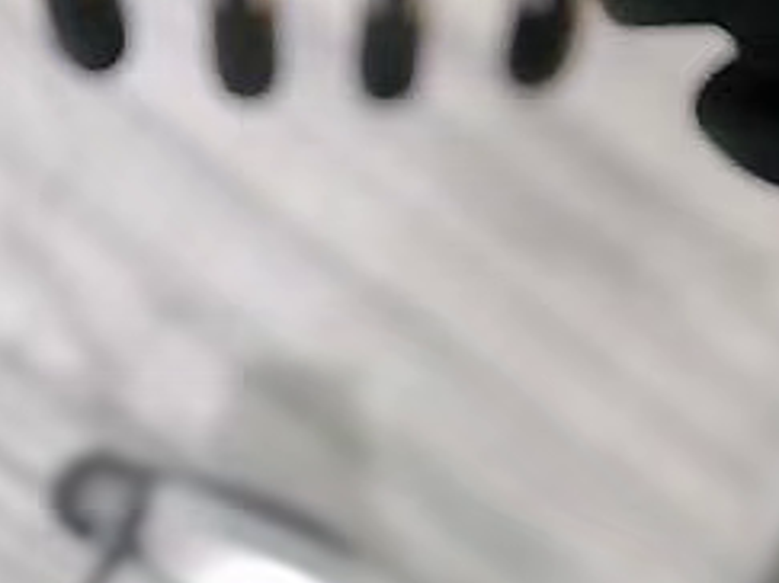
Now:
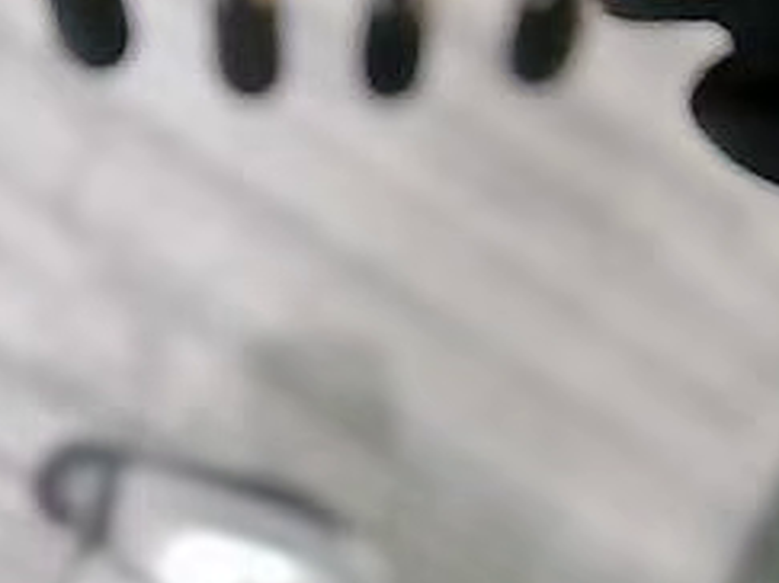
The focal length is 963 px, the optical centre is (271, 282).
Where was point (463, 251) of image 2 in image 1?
[491, 293]
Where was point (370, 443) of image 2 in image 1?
[388, 477]
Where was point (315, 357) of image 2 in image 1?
[339, 387]
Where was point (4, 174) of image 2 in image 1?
[46, 185]
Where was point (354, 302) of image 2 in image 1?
[381, 336]
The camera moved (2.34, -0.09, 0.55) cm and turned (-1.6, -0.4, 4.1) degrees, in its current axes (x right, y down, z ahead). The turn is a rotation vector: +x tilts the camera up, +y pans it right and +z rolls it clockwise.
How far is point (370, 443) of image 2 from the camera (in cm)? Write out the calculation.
Same point in image 1: (388, 477)
Lens distortion: small
Without the rotation = (388, 477) rotated by (1.6, 0.4, -4.1) degrees = (407, 440)
Shift in x = 407 - 370 = 37 px
Pixels from centre = 407 - 271 = 136 px
Depth = (focal length · move right - pixels from centre · move ahead) / shift = (963 · 2.34 - 136 · 0.55) / 37 = (2253.42 - 74.8) / 37 = 2178.62 / 37 = 58.9 cm
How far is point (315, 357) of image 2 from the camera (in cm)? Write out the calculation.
Same point in image 1: (339, 387)
Lens distortion: small
Without the rotation = (339, 387) rotated by (1.6, 0.4, -4.1) degrees = (352, 355)
Shift in x = 352 - 315 = 37 px
Pixels from centre = 352 - 271 = 81 px
Depth = (focal length · move right - pixels from centre · move ahead) / shift = (963 · 2.34 - 81 · 0.55) / 37 = (2253.42 - 44.55) / 37 = 2208.87 / 37 = 59.7 cm
